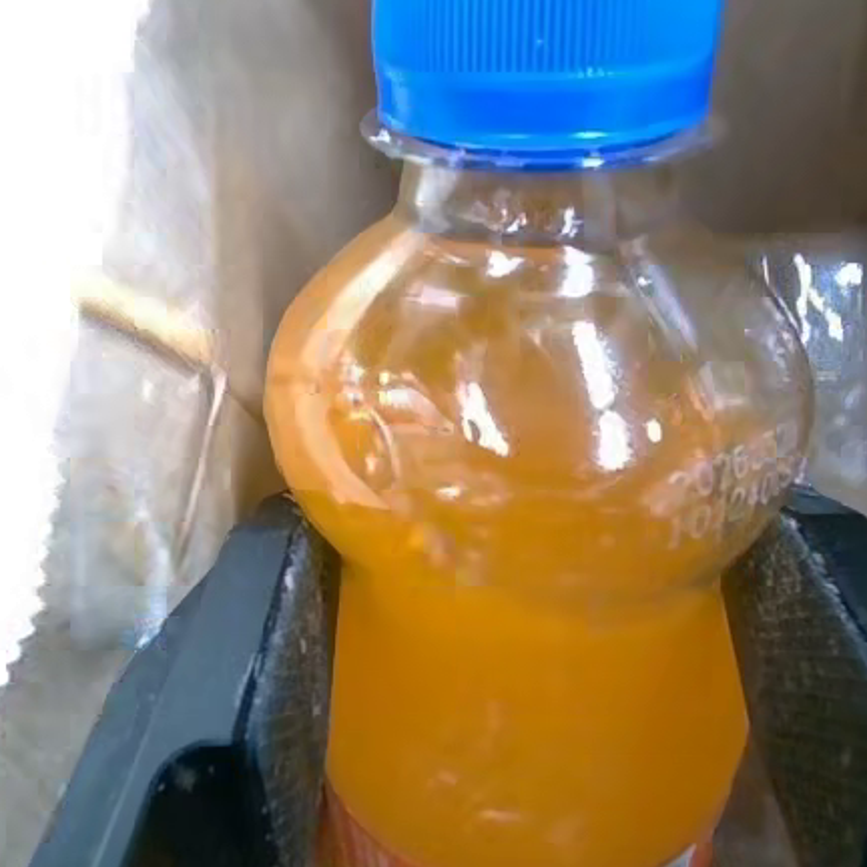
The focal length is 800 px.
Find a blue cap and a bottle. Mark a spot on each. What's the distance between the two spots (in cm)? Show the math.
Blue cap: pixel (538, 49), depth ≈ 6.2 cm
Bottle: pixel (538, 400), depth ≈ 7.3 cm
Gap across the image ≈ 2.7 cm
Depth gap = 7.3 - 6.2 = 1.1 cm
Total distance = √(gap across the image² + depth gap²) = √(2.7² + 1.1²) = 2.9 cm
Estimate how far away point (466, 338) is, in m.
0.07
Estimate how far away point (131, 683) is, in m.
0.07
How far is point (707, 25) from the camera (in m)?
0.07
